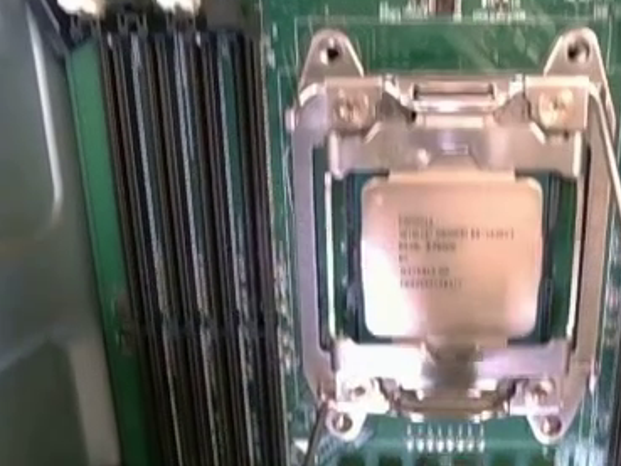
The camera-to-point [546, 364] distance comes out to 15.6 centimeters.
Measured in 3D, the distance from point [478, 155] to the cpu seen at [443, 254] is 2.4 centimeters.
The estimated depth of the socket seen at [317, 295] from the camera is 16.8 centimeters.
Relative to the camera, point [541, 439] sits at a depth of 16.7 centimeters.
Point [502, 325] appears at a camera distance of 15.6 centimeters.
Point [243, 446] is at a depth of 18.1 centimeters.
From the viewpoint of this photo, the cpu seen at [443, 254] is 15.4 centimeters away.
